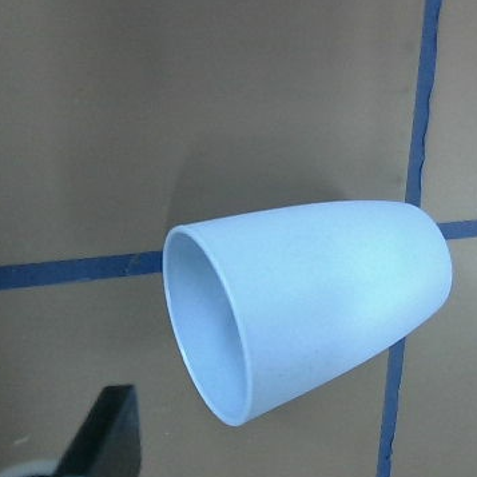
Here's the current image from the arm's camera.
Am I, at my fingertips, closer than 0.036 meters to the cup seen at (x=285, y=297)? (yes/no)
no
